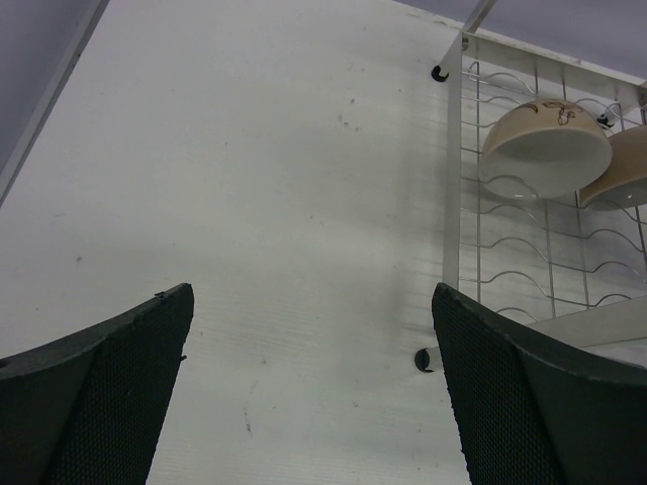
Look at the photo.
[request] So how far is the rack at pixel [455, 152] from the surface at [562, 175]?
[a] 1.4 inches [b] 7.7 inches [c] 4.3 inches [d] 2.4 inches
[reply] c
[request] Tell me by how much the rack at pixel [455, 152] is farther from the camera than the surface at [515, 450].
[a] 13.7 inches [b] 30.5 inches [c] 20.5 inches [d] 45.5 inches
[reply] a
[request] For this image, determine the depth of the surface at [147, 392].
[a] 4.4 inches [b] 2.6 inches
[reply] a
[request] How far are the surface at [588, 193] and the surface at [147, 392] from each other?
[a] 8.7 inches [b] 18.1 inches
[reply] b
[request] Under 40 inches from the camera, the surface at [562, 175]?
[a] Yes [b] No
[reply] a
